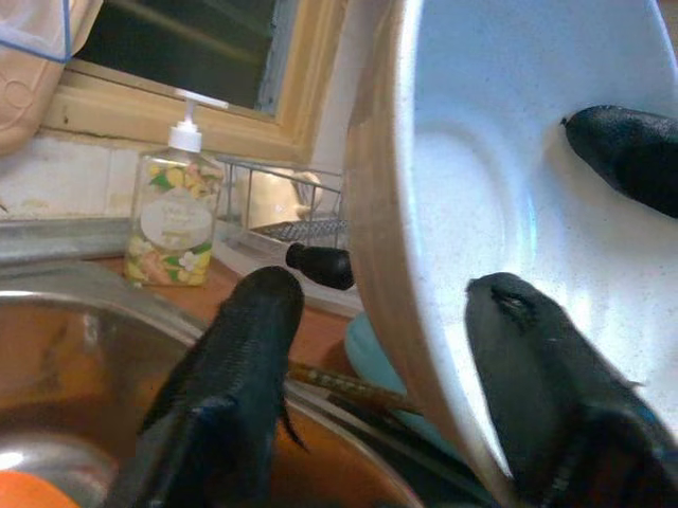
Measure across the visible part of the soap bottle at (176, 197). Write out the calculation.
Real size ≈ 17.3 cm
Edges: (162, 283), (192, 101)
Size in the image = sqrt((192 - 162)^2 + (283 - 101)^2) = 184 px
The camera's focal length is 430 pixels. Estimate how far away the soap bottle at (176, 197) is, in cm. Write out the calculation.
Distance from the camera = focal length * real size / size in the image = 430 * 17.3 / 184 = 40.4 cm
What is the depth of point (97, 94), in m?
0.45
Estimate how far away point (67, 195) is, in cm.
43.0
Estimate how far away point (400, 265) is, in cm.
6.6
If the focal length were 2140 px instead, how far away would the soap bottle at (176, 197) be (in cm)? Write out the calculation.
Distance from the camera = focal length * real size / size in the image = 2140 * 17.3 / 184 = 201.2 cm
